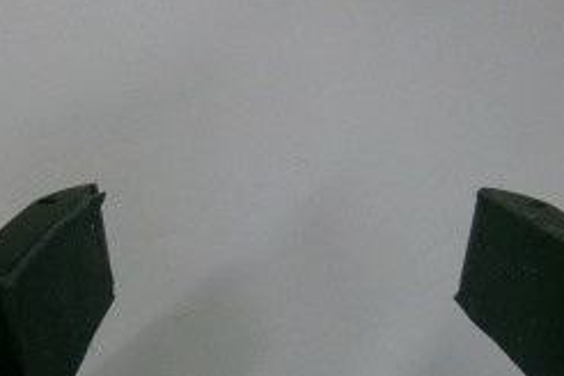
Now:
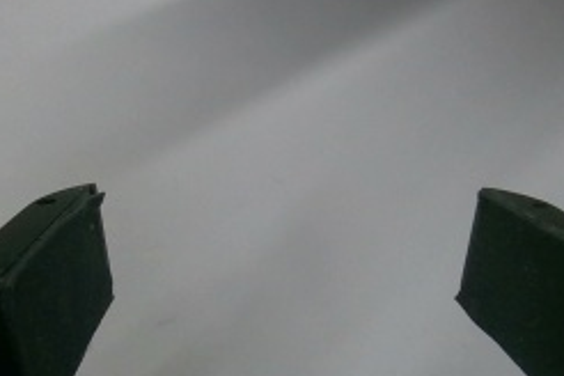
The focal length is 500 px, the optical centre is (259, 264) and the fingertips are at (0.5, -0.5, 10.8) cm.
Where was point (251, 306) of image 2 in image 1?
[268, 299]
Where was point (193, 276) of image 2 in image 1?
[208, 267]
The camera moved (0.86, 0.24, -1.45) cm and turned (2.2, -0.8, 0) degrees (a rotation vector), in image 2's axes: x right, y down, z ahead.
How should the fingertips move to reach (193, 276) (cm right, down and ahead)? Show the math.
In image 1: (208, 267)
Lens distortion: small
With the camera's turn undone = (208, 267) rotated by (-2.2, 0.8, 0) degrees = (215, 286)
Disparity in x = 215 − 193 = 22 px
Pixels from centre = 215 − 259 = -44 px
Depth = (focal length × move right − pixels from centre × move ahead) ÷ disparity = (500 × 0.86 − (-44) × (-1.45)) ÷ 22 = (430 − 63.8) ÷ 22 = 366.2 ÷ 22 = 16.6 cm
Right of the camera = (x − centre x) × depth ÷ focal length = (193 − 259) × 16.6 ÷ 500 = -2.2 cm
Down from the camera = (y − centre y) × depth ÷ focal length = (276 − 264) × 16.6 ÷ 500 = 0.4 cm
Offset = (right, down, depth) − fingertips = (-2.2, 0.4, 16.6) − (0.5, -0.5, 10.8) = (-2.7, 0.9, 5.8) cm
Would closing now pinch that exact spot? no
